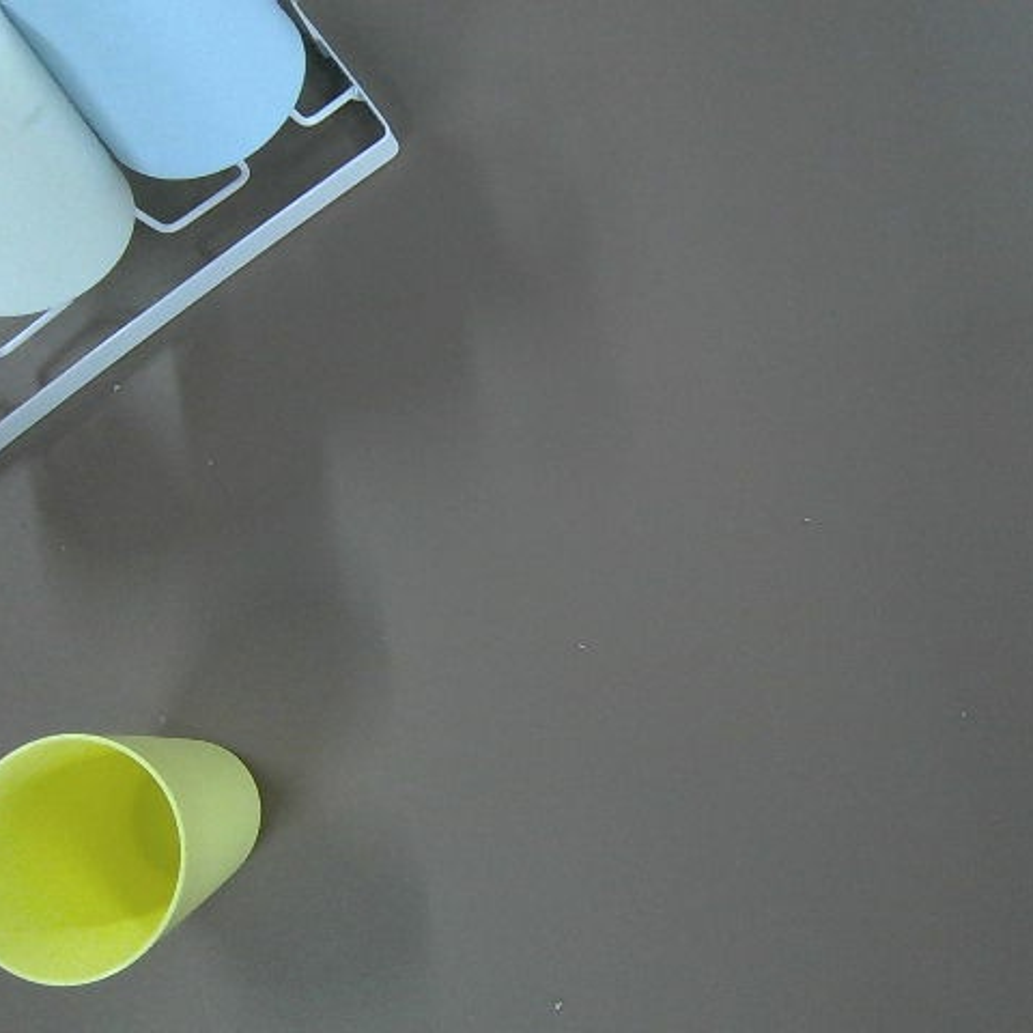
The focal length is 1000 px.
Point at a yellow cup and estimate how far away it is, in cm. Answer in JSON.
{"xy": [85, 851], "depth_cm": 35.9}
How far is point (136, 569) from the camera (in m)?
0.405
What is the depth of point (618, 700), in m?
0.389
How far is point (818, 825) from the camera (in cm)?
38.0
